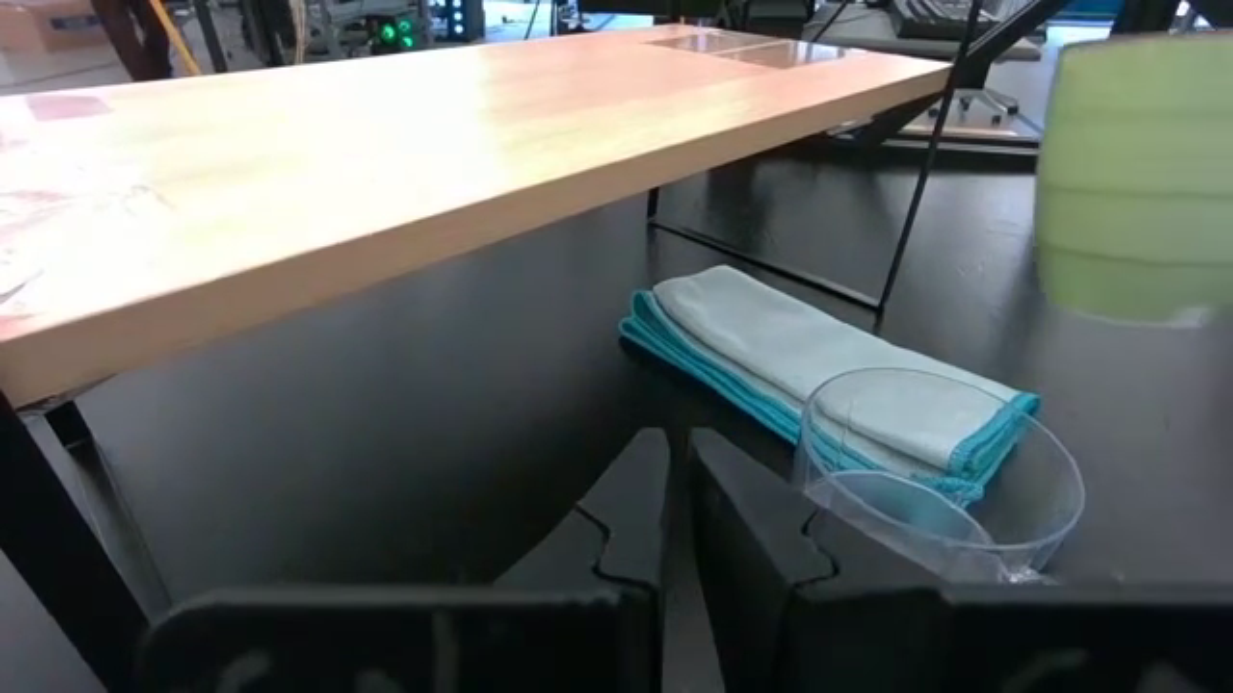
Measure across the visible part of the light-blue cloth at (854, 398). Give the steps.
Real span ≈ 20.2 cm
Opposite edges: (632, 306), (1003, 461)
Span in the image = sqrt((1003 - 632)^2 + (461 - 306)^2) = 402 px
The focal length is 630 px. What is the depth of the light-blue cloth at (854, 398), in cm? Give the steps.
Depth = focal length * real span / span in the image = 630 * 20.2 / 402 = 31.7 cm
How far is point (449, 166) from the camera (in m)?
0.170
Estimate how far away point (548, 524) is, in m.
0.254
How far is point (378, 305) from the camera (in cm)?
40.0
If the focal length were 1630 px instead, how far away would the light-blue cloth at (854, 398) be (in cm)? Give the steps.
Depth = focal length * real span / span in the image = 1630 * 20.2 / 402 = 81.9 cm
